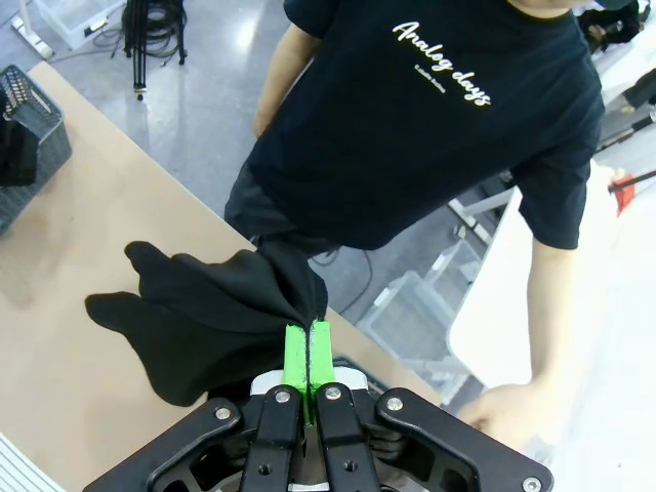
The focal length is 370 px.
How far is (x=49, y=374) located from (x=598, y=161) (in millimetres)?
2945

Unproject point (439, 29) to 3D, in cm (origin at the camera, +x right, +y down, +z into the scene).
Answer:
(11.9, -24.3, 33.8)

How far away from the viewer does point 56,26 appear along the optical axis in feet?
4.181

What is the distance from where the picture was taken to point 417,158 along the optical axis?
0.494 m

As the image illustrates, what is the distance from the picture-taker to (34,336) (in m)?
0.495

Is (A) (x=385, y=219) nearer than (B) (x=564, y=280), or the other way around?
(B) (x=564, y=280)

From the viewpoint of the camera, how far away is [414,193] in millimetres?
566

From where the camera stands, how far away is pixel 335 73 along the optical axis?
1.496 ft

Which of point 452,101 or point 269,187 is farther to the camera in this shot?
point 269,187

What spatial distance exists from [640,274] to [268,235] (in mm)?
1843

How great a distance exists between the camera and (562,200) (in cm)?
42.4

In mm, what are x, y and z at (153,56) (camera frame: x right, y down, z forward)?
(-888, -1009, 1562)

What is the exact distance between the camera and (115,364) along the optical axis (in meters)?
0.546

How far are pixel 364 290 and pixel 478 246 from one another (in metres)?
0.811

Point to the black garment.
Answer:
(205,318)

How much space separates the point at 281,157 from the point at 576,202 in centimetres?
49.6

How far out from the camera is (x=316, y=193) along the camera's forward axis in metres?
0.674

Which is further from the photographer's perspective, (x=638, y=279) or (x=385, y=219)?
(x=638, y=279)
